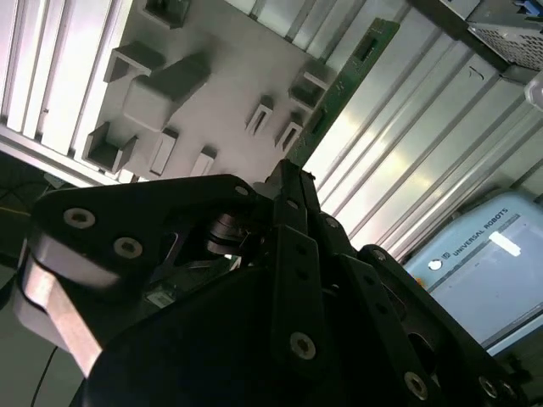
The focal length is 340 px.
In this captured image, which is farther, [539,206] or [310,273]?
[539,206]

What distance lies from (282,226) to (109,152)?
34.2cm

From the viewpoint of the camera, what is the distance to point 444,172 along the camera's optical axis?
1.301 ft

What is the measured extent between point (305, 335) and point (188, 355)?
0.075 ft

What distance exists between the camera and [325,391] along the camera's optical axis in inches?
2.53

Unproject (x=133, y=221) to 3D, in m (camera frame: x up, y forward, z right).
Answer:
(-0.005, 0.080, -0.033)

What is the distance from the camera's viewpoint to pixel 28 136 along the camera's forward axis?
0.395 meters

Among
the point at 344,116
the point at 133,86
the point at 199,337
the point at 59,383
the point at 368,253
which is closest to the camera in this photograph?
the point at 199,337

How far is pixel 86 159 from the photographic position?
357mm

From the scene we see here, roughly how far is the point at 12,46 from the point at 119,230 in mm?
391

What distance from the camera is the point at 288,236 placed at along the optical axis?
0.097m

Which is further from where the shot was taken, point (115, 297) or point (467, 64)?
point (467, 64)

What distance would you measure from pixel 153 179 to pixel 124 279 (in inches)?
14.28

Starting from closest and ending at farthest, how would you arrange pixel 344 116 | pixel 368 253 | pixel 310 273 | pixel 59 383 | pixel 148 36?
1. pixel 310 273
2. pixel 368 253
3. pixel 148 36
4. pixel 344 116
5. pixel 59 383

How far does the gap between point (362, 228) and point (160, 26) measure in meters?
0.330

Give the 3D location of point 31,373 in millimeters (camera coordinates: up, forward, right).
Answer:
(-764, 1470, -1054)

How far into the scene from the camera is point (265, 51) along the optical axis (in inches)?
13.02

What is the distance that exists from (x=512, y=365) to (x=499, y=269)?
196.8 centimetres

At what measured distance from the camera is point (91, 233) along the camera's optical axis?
0.071 m

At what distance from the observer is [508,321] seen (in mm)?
483

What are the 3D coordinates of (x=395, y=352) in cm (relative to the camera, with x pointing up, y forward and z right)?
(-3.2, 7.1, 2.7)

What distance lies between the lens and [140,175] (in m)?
0.409

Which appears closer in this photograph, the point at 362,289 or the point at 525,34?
the point at 362,289
